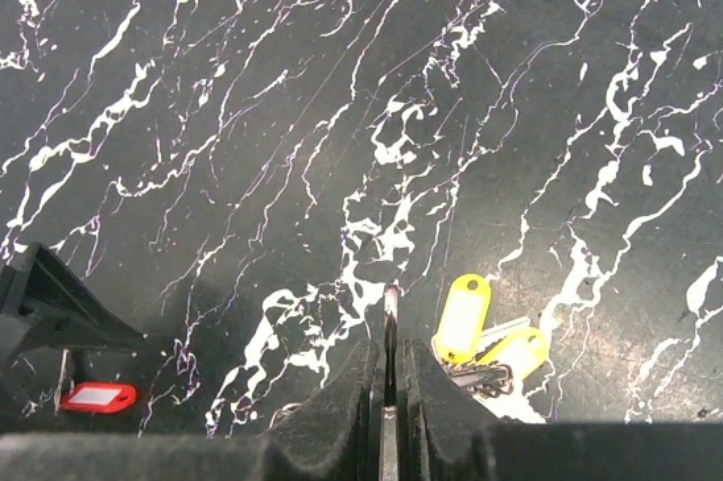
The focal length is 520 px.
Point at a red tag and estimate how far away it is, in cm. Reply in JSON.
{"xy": [91, 396], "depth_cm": 31.2}
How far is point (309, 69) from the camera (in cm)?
32.5
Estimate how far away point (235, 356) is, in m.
0.31
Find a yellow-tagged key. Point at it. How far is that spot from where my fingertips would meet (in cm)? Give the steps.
Where the fingertips would meet: at (376, 340), depth: about 14.9 cm
Yellow-tagged key: at (466, 303), depth: about 27.8 cm
Forward = object depth - fingertip depth = 27.8 - 14.9 = 12.9 cm
Right of the fingertips: about 4.1 cm
Down from the fingertips: about -0.5 cm
Distance = sqrt(forward^2 + right^2 + down^2) = sqrt(12.9^2 + 4.1^2 + (-0.5)^2) = 13.5 cm
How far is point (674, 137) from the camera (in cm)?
27.0
